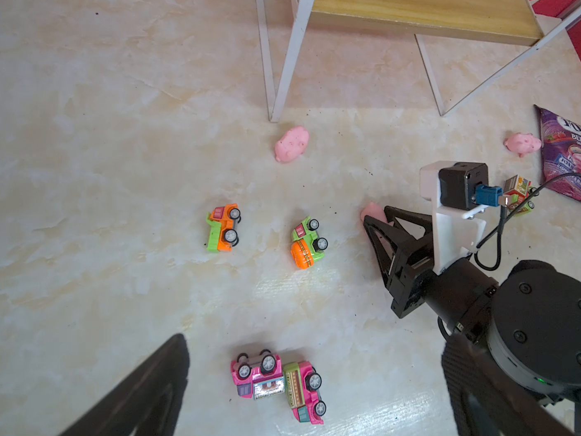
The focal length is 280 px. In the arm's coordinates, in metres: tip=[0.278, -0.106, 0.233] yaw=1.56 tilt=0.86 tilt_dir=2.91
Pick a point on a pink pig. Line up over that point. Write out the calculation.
Pink pig: pixel (292, 145)
Spot straight below the gripper: (263, 317)
Offset right in the image ≈ 0.021 m
Offset up in the image ≈ 0.180 m
Image right, in the arm's axes = (cos(yaw), sin(yaw)) = (cos(1.56), sin(1.56)) = (0.011, 1.000)
Image up, in the arm's axes = (-sin(yaw), cos(yaw)) = (-1.000, 0.011)
Move = offset right * image right + offset up * image up = 0.021 * (0.011, 1.000) + 0.180 * (-1.000, 0.011) = (-0.180, 0.023) m
Goal = tip + move = (0.278, -0.106) + (-0.180, 0.023) = (0.098, -0.083) m
Distance to move = sqrt((-0.180)^2 + 0.023^2) = 0.181 m
Lined up already (within 0.02 m)? 0.181 >= 0.02, so no
